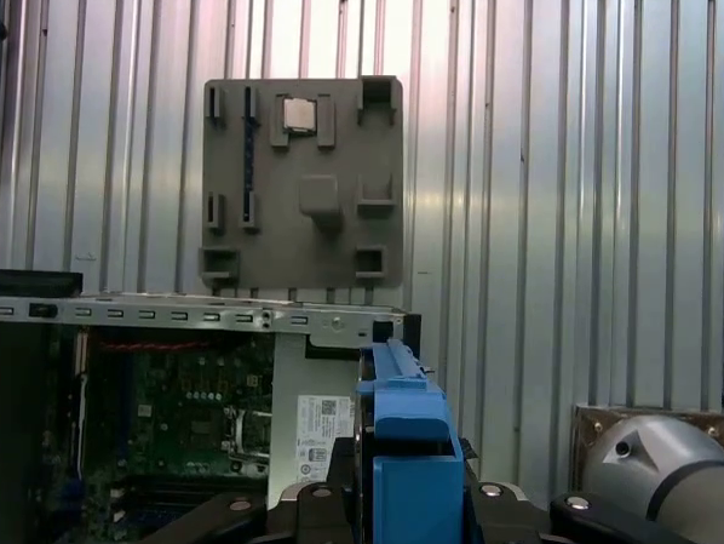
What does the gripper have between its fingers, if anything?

A blue plastic-looking piece

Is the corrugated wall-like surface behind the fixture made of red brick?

No, it is a ridged, silvery metal-looking surface.

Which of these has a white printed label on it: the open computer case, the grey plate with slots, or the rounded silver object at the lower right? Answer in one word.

Case

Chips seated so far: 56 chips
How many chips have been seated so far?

56 chips

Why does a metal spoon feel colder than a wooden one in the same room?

Metal conducts heat away from your hand faster than wood does.

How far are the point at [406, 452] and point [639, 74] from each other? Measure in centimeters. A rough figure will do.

55

